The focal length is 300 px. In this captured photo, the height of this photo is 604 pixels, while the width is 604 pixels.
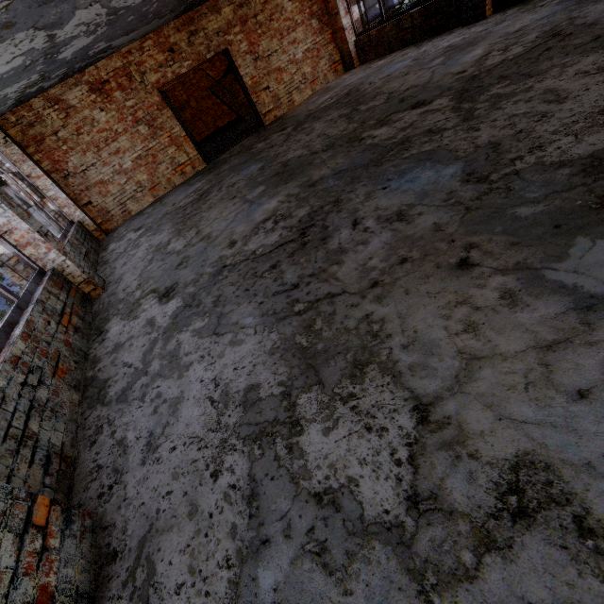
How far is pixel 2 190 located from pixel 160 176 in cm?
528

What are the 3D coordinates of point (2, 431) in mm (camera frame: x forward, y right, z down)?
(1899, -1885, 816)

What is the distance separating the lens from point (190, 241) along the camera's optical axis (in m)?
4.77

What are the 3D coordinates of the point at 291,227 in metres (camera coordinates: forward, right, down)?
(3.45, -0.12, -0.85)

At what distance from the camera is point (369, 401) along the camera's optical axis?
1543mm

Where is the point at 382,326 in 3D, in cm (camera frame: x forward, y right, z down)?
(185, 49, 15)

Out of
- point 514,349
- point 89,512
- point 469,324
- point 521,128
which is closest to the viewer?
point 514,349

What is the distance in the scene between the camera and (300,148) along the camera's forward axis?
580 cm

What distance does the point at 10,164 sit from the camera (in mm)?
6883

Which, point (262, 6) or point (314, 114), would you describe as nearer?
point (314, 114)

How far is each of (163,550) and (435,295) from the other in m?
1.97

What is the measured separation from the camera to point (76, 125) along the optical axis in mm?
7703

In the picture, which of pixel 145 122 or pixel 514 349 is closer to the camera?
pixel 514 349

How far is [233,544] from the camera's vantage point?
1.35m

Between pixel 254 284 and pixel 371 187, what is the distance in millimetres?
1659

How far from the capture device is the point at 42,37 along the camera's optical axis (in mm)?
4793

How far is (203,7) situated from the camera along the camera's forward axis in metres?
8.09

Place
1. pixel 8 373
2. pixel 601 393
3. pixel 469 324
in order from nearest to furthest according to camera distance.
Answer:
pixel 601 393 < pixel 469 324 < pixel 8 373

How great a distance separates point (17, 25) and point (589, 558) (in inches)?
286

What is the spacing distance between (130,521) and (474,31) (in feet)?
30.9

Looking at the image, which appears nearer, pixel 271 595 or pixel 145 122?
pixel 271 595

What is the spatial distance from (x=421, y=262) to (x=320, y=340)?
0.88 metres

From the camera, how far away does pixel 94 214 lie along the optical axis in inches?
337
